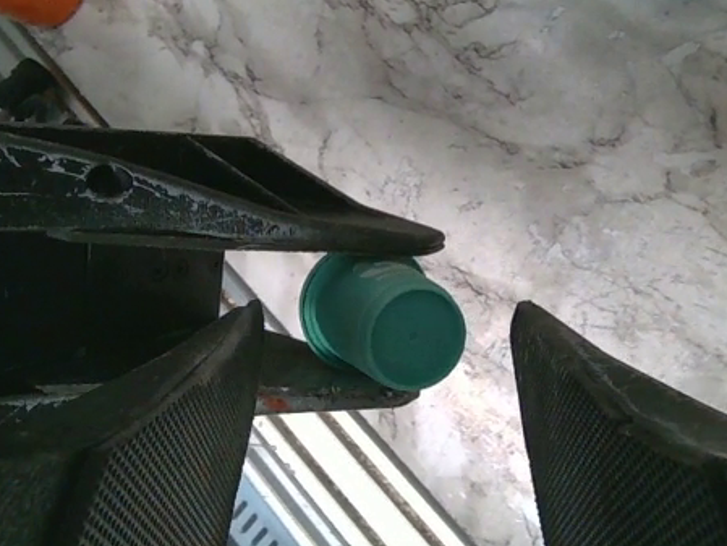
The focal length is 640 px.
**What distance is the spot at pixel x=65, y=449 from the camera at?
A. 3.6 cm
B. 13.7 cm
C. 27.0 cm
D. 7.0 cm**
D

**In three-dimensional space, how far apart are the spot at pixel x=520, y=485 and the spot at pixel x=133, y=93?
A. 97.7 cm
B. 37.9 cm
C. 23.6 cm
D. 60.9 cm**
B

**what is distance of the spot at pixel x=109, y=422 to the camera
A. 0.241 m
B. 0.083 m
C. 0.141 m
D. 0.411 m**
B

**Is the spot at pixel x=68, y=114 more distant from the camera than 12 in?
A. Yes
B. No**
A

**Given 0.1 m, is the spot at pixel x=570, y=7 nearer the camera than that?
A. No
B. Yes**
A

